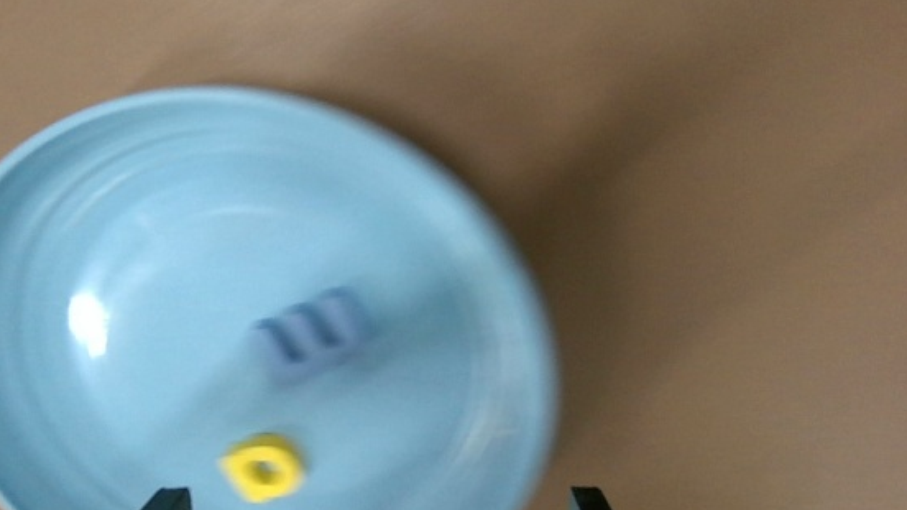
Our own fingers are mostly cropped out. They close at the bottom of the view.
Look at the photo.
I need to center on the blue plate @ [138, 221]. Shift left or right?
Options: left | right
left
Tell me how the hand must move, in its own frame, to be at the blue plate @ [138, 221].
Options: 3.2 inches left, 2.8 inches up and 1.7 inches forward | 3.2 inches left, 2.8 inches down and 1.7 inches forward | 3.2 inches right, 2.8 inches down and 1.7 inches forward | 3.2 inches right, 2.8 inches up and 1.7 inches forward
3.2 inches left, 2.8 inches up and 1.7 inches forward
